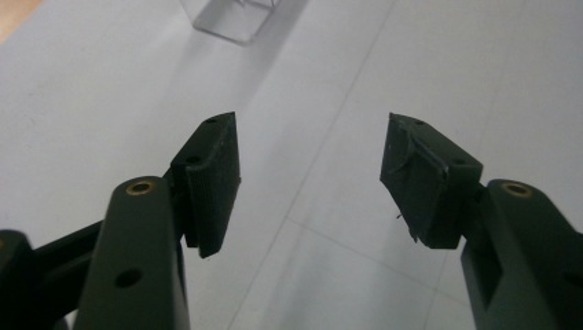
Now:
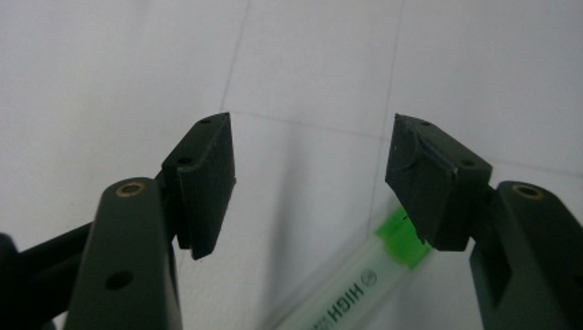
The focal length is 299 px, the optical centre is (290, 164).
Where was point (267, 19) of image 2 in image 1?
[348, 139]
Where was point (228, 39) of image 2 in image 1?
[310, 148]
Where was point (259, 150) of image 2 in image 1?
[314, 262]
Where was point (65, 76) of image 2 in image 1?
[162, 146]
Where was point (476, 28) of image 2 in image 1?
[553, 194]
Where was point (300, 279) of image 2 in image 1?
out of view
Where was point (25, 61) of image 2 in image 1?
[136, 126]
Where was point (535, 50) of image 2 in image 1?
out of view
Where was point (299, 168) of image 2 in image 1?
[349, 292]
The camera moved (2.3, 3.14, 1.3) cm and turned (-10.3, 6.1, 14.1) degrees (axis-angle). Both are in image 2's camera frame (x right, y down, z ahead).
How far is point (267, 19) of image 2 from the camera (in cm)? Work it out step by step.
Same point in image 1: (348, 139)
Lens distortion: small
With the camera's turn undone = (348, 139) rotated by (10.3, -6.1, -14.1) degrees = (303, 75)
Parallax in y = 75 − 19 = 56 px
Pixels from centre = 75 − 164 = -89 px
Depth = (focal length × move down − pixels from centre × move ahead) / parallax = (299 × 3.14 − (-89) × 1.3) / 56 = (938.86 − (-115.7)) / 56 = 1054.56 / 56 = 18.8 cm
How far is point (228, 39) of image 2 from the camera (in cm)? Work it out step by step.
Same point in image 1: (310, 148)
Lens distortion: small
With the camera's turn undone = (310, 148) rotated by (10.3, -6.1, -14.1) degrees = (267, 93)
Parallax in y = 93 − 39 = 54 px
Pixels from centre = 93 − 164 = -71 px
Depth = (focal length × move down − pixels from centre × move ahead) / parallax = (299 × 3.14 − (-71) × 1.3) / 54 = (938.86 − (-92.3)) / 54 = 1031.16 / 54 = 19.1 cm
